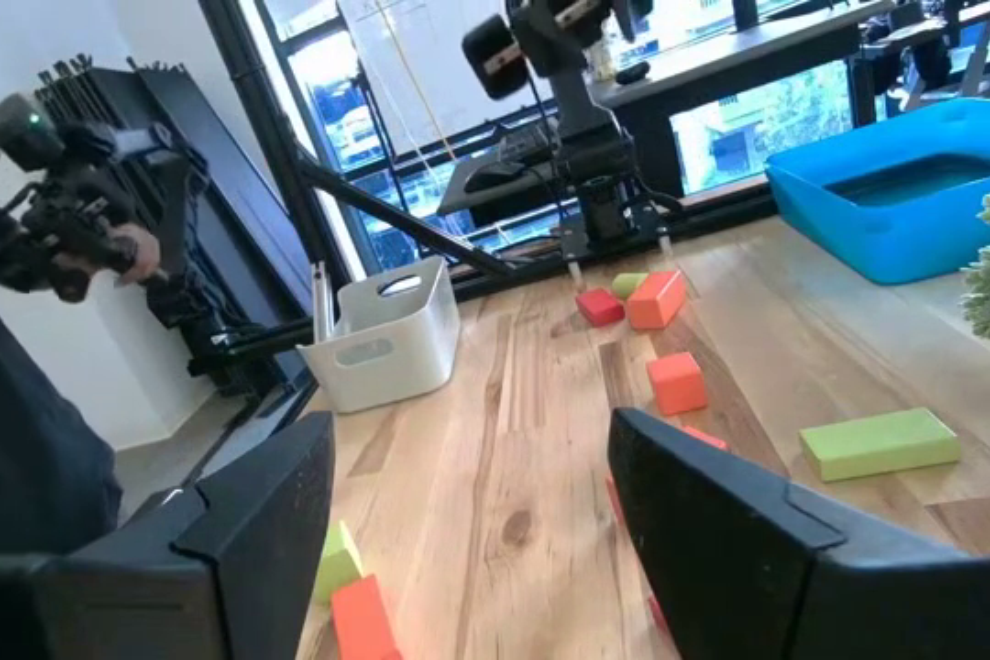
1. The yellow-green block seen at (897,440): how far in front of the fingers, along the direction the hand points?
165 millimetres
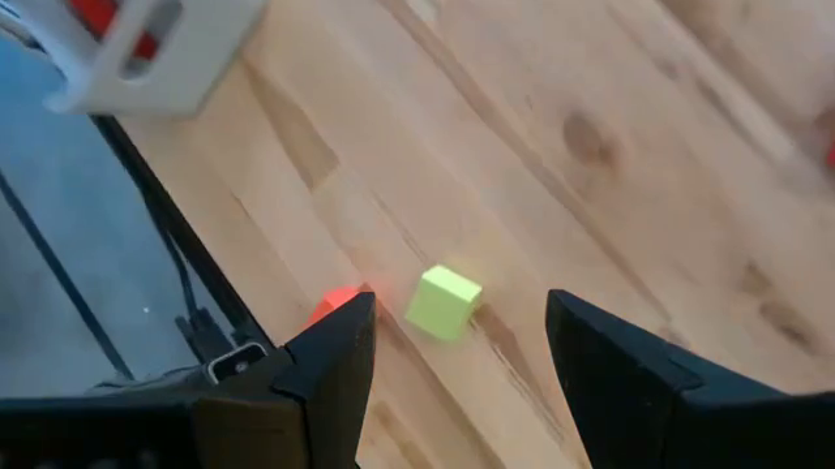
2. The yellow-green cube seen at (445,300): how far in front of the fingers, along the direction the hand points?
103 millimetres
